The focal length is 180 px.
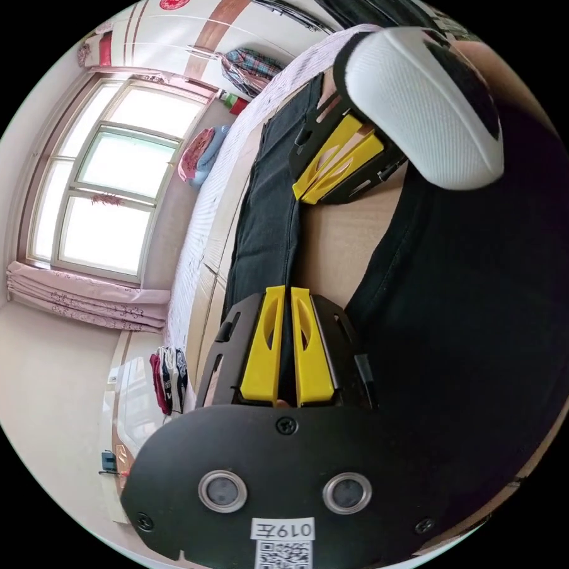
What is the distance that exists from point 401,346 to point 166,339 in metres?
2.511

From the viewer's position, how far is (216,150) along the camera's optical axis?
1.716 meters

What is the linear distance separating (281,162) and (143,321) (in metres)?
2.777

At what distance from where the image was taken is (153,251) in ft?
7.094

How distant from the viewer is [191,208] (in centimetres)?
230.5

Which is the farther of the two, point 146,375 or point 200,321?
point 146,375

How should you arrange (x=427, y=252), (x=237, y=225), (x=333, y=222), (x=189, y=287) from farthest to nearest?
(x=189, y=287) > (x=237, y=225) > (x=333, y=222) > (x=427, y=252)

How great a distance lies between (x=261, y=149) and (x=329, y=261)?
0.557m

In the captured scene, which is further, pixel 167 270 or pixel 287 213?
pixel 167 270

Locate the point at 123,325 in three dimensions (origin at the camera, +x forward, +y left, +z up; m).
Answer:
(1.855, 2.297, -0.573)

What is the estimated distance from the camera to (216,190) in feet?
3.908

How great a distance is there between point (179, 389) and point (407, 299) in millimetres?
1325

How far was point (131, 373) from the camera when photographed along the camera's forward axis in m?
1.331

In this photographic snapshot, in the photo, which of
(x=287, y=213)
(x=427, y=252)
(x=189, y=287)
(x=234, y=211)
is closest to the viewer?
(x=427, y=252)

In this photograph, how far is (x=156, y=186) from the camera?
83.06 inches

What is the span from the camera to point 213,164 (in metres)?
1.753

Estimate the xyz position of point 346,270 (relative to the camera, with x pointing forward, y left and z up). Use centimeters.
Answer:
(21.1, -7.7, 1.8)

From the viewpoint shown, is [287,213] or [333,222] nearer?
[333,222]

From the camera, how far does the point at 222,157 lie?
1417mm

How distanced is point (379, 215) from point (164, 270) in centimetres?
284.6

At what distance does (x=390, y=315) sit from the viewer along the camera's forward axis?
0.506 ft

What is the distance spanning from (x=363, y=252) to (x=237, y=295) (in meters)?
0.323

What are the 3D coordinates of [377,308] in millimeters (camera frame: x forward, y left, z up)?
(165, -94, -24)
